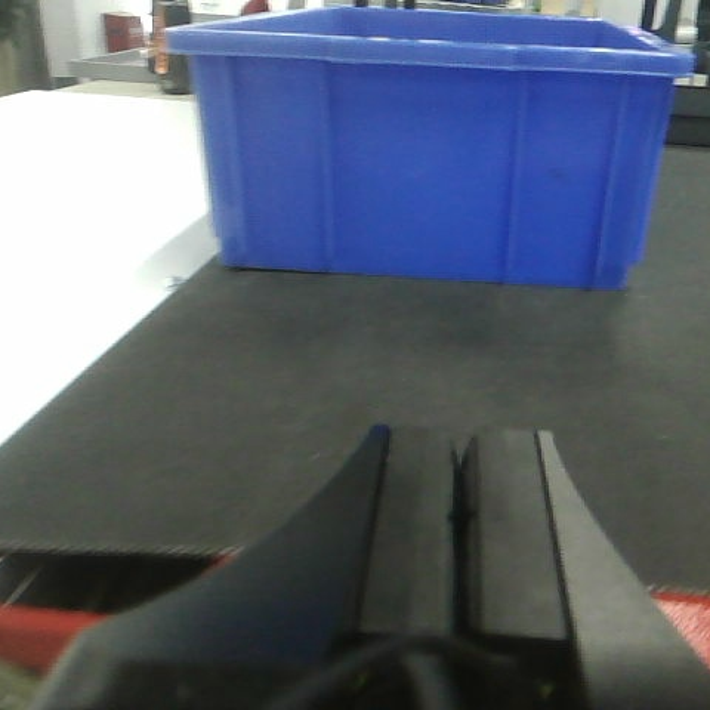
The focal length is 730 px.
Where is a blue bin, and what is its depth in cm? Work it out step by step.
Position in the image: (429, 144)
Edge pixels: (203, 130), (658, 157)
Size in pixels = √((658 − 203)² + (157 − 130)²) = 456 px
Physical size ≈ 31.2 cm
Depth = focal length × physical size / size in pixels = 730 × 31.2 / 456 = 49.9 cm
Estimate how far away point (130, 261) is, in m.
0.59
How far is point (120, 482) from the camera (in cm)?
32.6
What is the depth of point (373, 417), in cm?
37.8
